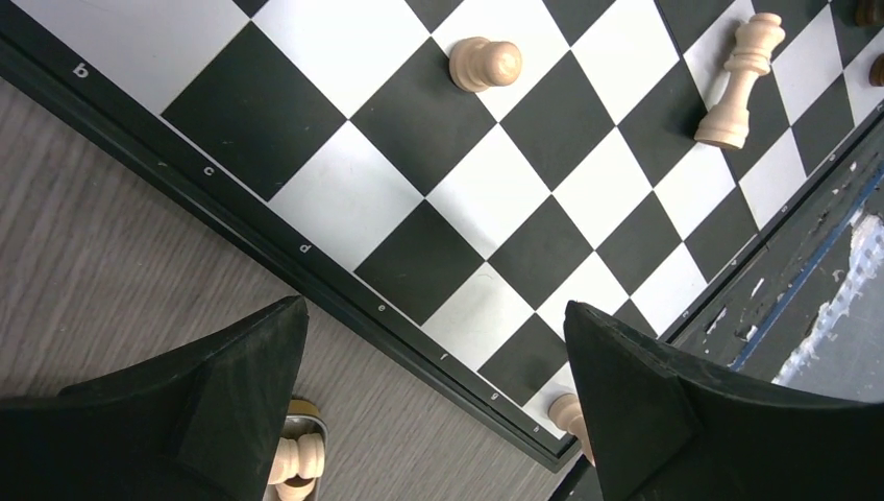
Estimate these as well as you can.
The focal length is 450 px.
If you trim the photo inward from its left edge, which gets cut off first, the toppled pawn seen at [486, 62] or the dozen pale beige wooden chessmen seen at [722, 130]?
The toppled pawn
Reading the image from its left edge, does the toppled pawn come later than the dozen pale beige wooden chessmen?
No
